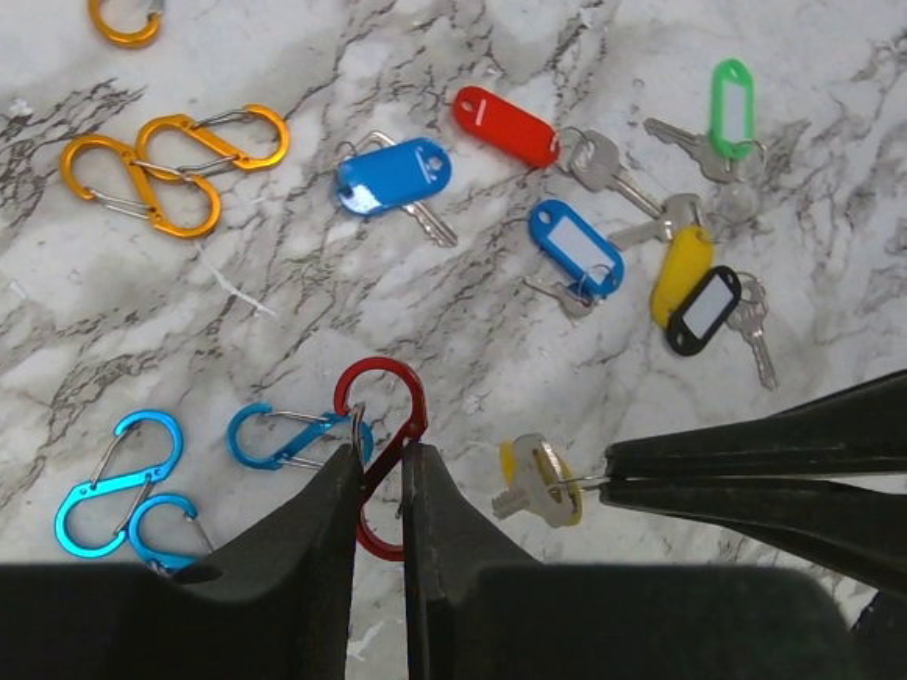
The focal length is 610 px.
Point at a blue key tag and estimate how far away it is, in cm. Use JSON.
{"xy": [398, 175], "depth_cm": 22.9}
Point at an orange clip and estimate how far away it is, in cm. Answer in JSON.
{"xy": [145, 209], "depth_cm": 20.2}
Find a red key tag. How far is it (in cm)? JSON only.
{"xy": [481, 113], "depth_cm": 24.2}
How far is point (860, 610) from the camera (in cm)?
30.2
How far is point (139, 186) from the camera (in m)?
0.201
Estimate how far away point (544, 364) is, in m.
0.251
